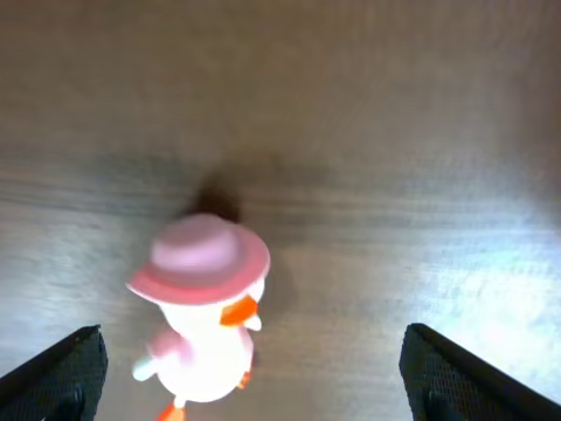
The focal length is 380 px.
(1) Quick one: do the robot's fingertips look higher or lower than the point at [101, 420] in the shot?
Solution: Higher.
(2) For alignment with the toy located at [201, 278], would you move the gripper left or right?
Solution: Left.
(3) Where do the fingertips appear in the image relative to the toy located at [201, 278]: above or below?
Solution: Below.
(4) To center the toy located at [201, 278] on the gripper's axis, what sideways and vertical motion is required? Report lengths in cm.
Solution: Left by 2.2 centimeters, down by 2.5 centimeters.
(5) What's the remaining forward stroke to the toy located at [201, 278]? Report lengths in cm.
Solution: 6.1 centimeters.
